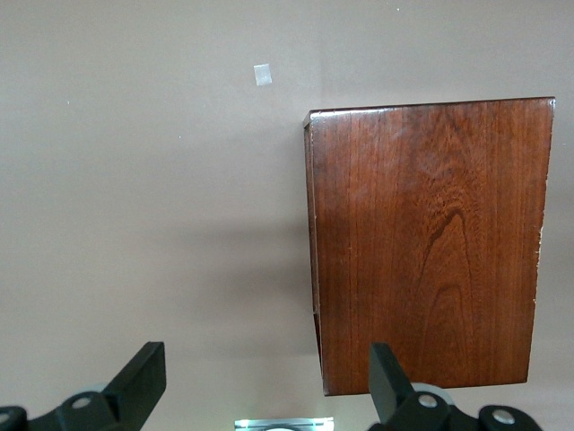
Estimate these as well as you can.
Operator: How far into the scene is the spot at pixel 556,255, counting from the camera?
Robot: That's 616mm.
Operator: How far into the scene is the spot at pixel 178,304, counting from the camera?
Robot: That's 627mm.
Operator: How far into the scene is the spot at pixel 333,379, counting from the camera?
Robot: That's 426mm.
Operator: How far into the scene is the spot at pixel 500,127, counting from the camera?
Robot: That's 363mm.
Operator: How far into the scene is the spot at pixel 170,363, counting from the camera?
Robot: That's 653mm.
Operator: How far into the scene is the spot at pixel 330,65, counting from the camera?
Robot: That's 541mm.
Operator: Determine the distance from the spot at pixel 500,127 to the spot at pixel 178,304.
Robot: About 559mm apart.
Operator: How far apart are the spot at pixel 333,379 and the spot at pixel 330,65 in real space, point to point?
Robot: Around 453mm.
